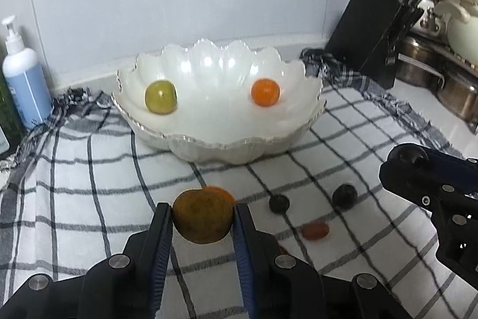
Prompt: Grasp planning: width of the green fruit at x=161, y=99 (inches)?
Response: 1.8 inches

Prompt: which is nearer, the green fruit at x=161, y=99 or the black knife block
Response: The green fruit

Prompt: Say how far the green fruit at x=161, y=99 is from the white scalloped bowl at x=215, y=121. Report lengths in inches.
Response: 3.3 inches

